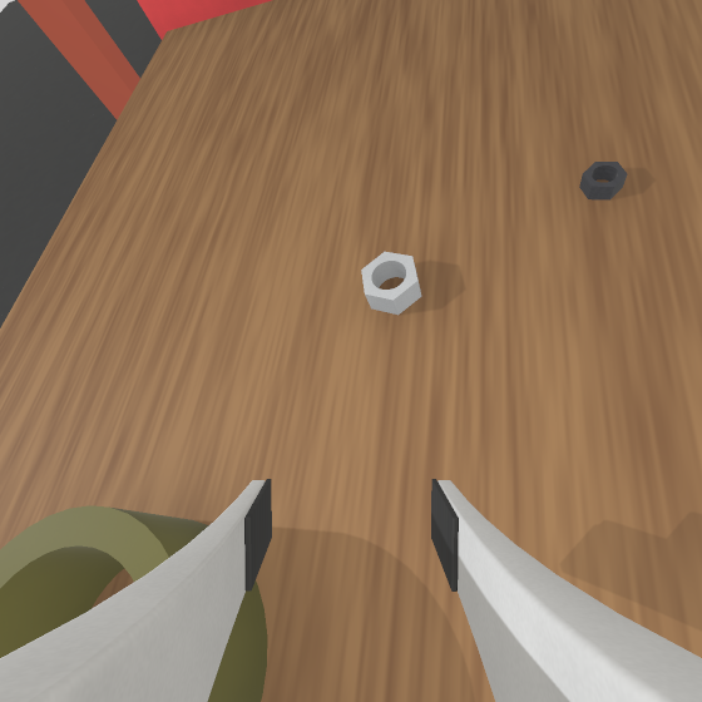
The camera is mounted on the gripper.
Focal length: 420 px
Question: Estimate the real-world distance between the point at <99, 571> and the nut at <385, 272>.
[1] 183 millimeters [2] 288 millimeters
Answer: [1]

Question: Work out how far the point at <359, 606> is from the camera's viewpoint.
[1] 153 millimeters [2] 49 millimeters [3] 71 millimeters [4] 104 millimeters
Answer: [1]

Question: Tell me how far into the scene the nut at <385, 272> sits, measured from the camera.
[1] 210 millimeters [2] 109 millimeters
Answer: [1]

Question: What's the distance from my viewpoint to the point at <312, 529>?
[1] 169 millimeters [2] 88 millimeters
Answer: [1]

